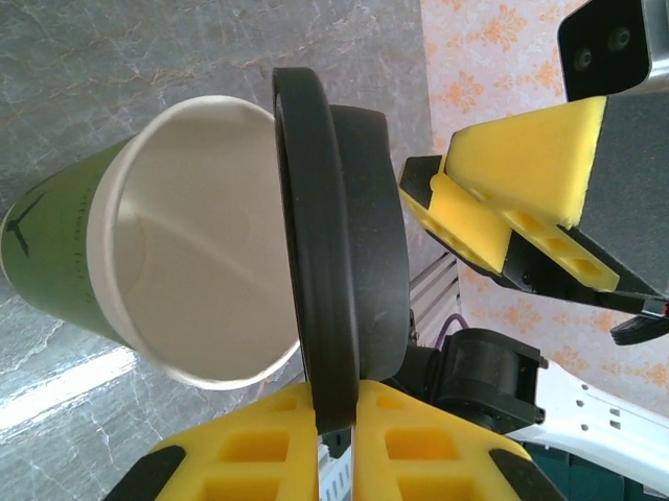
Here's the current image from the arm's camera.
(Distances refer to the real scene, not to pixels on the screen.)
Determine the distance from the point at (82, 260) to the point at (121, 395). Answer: 13.3 cm.
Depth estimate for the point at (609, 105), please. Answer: 10.5 cm.
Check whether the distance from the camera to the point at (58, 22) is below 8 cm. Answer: No.
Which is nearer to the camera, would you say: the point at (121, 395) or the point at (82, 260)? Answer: The point at (82, 260).
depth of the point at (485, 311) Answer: 67.5 cm.
